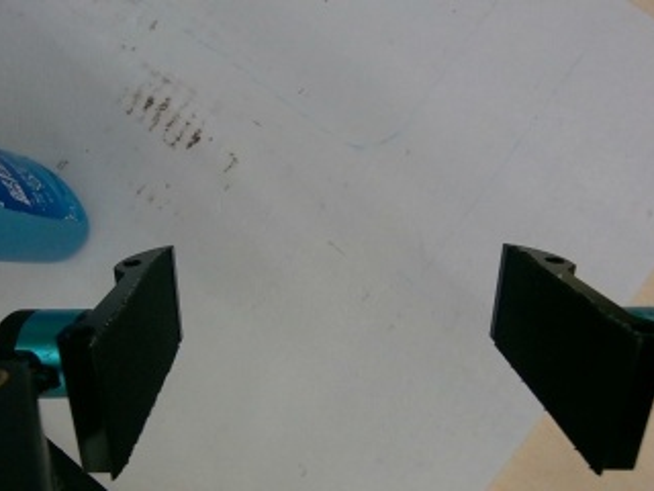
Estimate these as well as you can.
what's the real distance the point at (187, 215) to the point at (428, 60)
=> 21.0 cm
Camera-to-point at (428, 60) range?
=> 33.0 cm
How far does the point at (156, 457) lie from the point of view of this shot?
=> 31.0 cm
